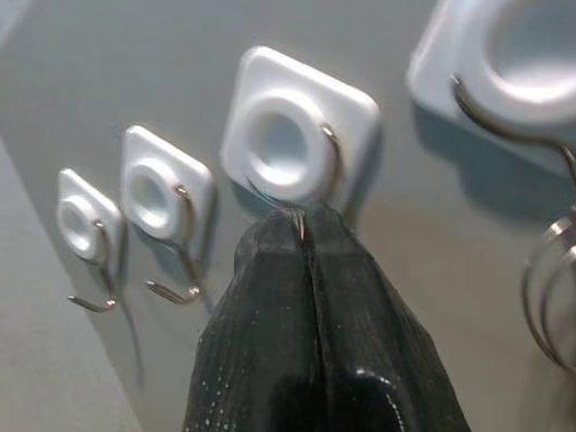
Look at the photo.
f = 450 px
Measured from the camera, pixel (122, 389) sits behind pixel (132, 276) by 5 cm.
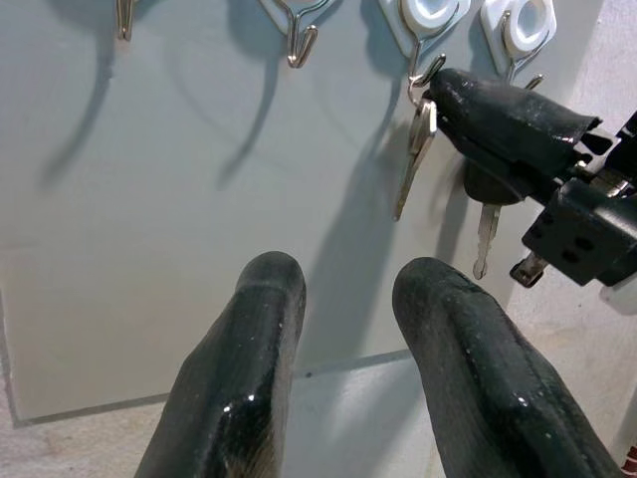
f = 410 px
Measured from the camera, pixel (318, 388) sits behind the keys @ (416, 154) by 4 cm.
